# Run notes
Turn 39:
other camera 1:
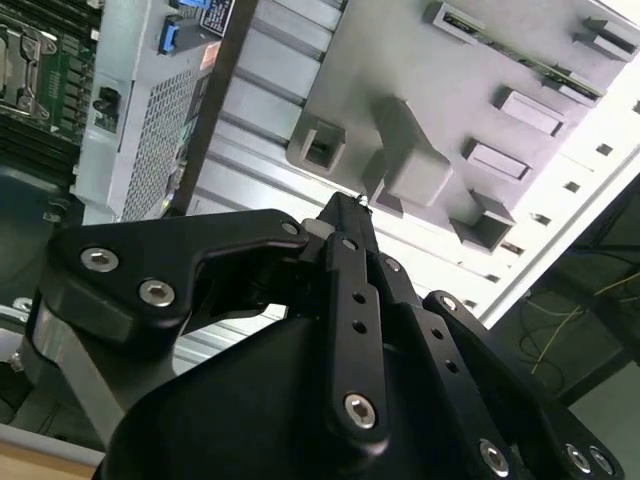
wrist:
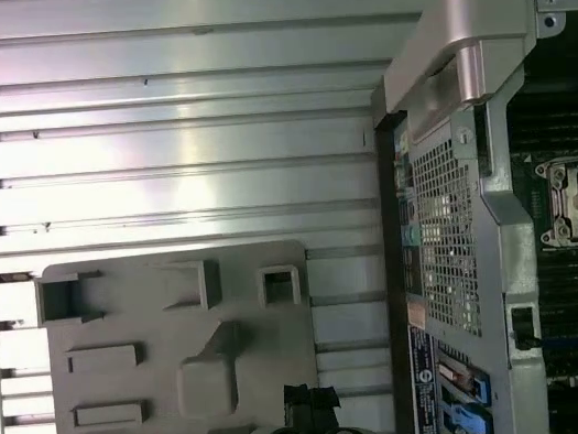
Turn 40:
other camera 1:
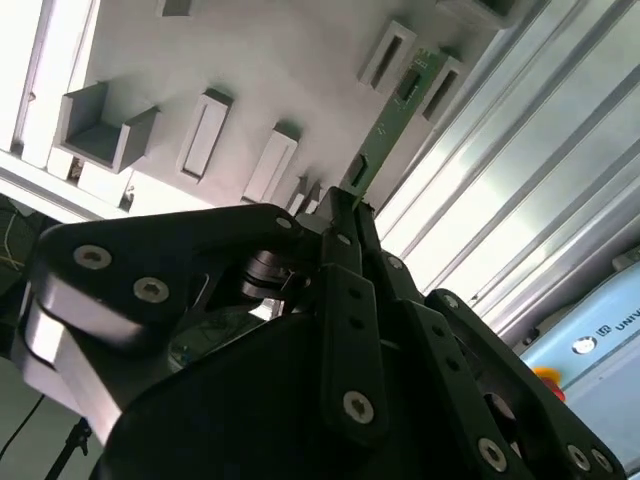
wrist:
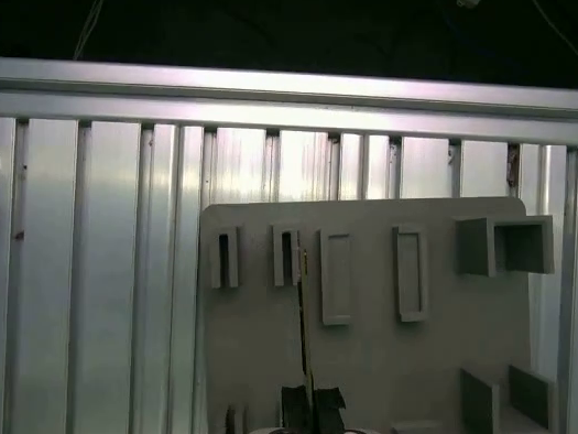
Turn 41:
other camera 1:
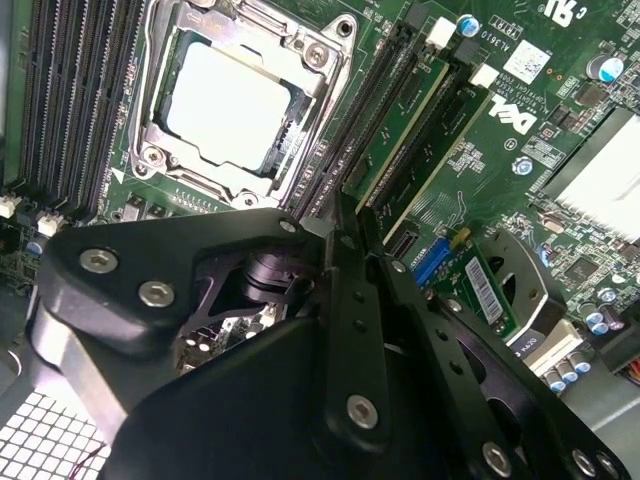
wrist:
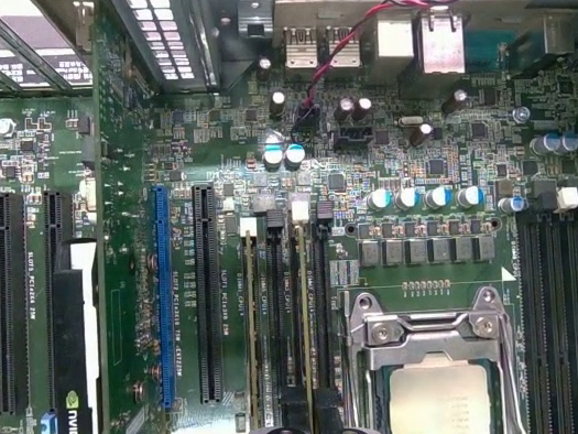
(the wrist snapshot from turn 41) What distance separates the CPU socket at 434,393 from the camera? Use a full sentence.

The camera sees the CPU socket at 434,393 at a depth of 0.181m.

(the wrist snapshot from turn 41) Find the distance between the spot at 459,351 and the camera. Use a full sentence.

In camera coordinates, the spot at 459,351 has a depth of 0.185m.

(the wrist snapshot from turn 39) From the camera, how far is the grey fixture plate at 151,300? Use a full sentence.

Looking through the camera, the grey fixture plate at 151,300 is about 0.351m away.

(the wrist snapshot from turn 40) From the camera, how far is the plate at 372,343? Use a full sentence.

In camera coordinates, the plate at 372,343 has a depth of 0.269m.

